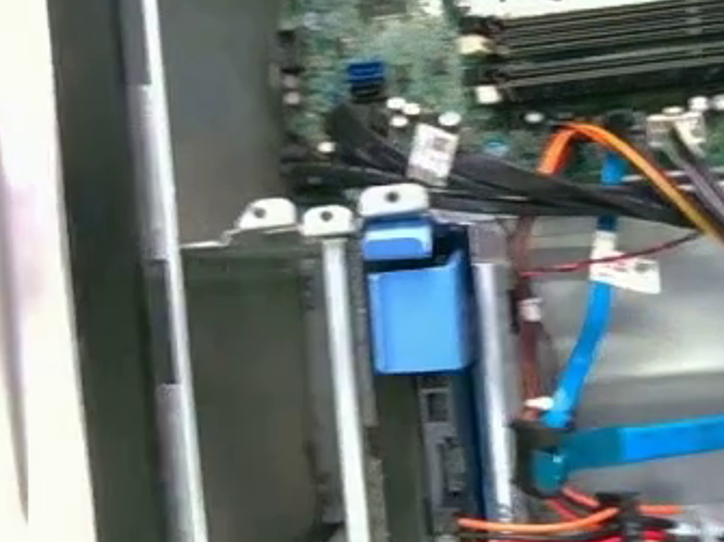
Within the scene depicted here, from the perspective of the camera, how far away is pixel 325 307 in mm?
387

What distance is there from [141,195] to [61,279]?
0.222m

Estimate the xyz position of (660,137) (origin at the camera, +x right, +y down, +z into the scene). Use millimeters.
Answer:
(111, -50, 310)

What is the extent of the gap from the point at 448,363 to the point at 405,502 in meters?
0.039

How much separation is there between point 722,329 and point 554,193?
4.53 inches

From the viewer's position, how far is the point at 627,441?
0.179 meters

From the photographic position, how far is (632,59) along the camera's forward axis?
12.89 inches

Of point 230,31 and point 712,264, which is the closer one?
point 230,31

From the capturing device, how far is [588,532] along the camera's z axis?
0.705 feet

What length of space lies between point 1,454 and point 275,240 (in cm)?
25.8

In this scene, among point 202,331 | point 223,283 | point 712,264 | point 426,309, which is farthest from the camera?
point 712,264

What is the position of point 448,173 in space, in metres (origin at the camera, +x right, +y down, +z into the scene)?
(0.030, -0.033, 0.292)

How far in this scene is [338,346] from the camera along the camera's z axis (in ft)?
0.744

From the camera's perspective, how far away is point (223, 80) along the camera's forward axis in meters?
0.292

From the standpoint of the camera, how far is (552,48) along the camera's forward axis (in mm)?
338

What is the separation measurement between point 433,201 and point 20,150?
23.2 centimetres

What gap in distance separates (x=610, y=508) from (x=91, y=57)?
0.176 metres

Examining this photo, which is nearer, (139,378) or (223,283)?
(139,378)

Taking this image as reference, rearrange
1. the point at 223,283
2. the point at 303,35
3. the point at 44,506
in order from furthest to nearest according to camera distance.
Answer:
the point at 44,506
the point at 303,35
the point at 223,283

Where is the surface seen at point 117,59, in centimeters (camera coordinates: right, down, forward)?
(-6.0, -5.3, 22.4)

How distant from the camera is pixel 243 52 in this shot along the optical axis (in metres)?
0.318

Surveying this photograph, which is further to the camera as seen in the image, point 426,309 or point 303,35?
point 303,35

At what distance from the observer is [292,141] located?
14.51 inches
